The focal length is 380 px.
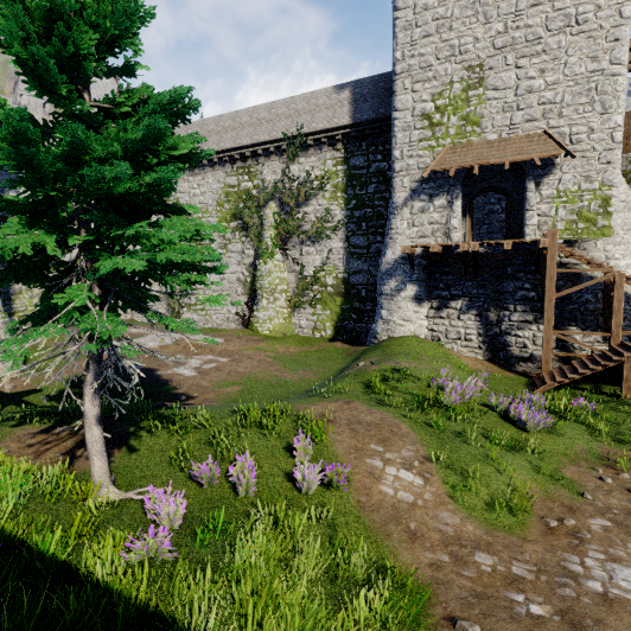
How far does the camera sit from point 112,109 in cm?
743

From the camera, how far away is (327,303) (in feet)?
86.0

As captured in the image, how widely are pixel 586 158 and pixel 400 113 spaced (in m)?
8.87

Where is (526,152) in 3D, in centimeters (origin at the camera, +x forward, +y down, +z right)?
(1752, -739, 946)

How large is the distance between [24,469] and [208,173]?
87.6ft

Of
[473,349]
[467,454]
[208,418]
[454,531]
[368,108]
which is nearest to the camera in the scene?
[454,531]

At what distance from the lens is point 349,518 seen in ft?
23.9

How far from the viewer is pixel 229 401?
14841 millimetres

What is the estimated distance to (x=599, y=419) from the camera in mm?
12278

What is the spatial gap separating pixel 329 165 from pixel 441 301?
11.9 metres

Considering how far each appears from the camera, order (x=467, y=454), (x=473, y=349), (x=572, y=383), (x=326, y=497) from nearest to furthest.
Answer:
(x=326, y=497), (x=467, y=454), (x=572, y=383), (x=473, y=349)

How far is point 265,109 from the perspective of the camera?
26163 millimetres

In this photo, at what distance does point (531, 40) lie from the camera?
17.5 m

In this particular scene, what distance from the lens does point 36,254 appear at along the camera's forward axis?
677 cm

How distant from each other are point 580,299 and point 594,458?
31.1 feet

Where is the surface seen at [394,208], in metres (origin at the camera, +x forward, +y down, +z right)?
(20.82, -5.86, 4.23)

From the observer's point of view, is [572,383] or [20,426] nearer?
[20,426]

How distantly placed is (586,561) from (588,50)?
1988cm

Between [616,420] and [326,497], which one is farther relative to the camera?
[616,420]

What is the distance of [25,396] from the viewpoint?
1402 centimetres

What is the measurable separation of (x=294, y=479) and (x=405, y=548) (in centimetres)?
256

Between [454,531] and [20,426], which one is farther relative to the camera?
[20,426]

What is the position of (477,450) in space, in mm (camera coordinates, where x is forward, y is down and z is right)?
(9715, 3371, 4036)
